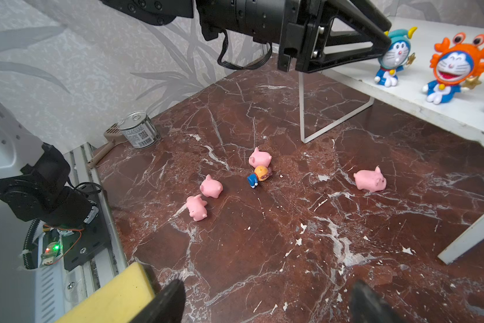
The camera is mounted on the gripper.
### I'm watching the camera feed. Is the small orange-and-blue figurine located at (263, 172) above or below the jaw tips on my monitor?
above

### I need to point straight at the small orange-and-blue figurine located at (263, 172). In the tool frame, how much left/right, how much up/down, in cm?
0.1 to the right and 7.2 down

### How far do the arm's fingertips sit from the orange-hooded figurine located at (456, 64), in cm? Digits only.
22.0

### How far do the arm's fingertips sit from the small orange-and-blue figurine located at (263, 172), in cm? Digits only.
27.6

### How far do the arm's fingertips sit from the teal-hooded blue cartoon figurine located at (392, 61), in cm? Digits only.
24.1

